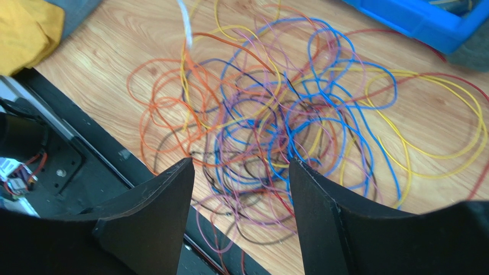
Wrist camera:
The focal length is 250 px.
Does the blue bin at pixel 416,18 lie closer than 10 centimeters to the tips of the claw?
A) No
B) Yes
A) No
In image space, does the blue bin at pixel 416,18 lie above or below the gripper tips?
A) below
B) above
B) above
